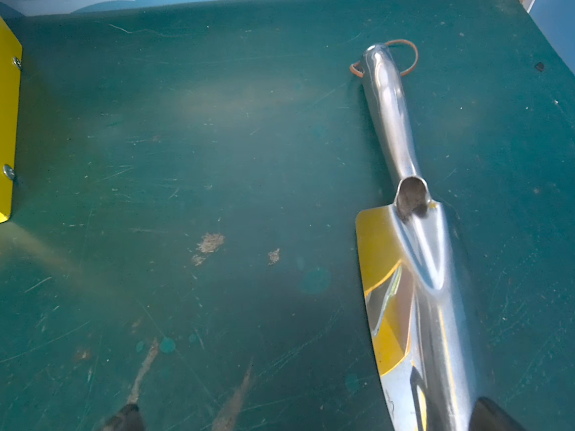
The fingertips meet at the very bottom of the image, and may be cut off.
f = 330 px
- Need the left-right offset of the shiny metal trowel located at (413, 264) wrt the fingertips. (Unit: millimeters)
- Right: 62 millimeters.
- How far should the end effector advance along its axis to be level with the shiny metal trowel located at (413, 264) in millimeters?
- Roughly 86 millimeters.
